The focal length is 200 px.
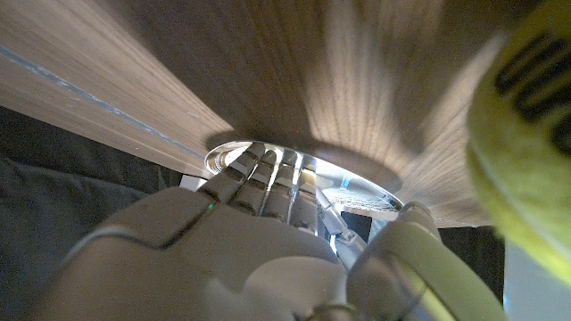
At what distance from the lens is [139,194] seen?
1.587ft

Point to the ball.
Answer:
(526, 134)

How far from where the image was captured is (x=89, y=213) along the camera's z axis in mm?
401

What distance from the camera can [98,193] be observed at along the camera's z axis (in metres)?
0.411

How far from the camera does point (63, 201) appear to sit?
1.193 feet

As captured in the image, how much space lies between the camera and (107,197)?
426mm

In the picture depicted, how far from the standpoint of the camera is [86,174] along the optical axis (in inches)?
15.35
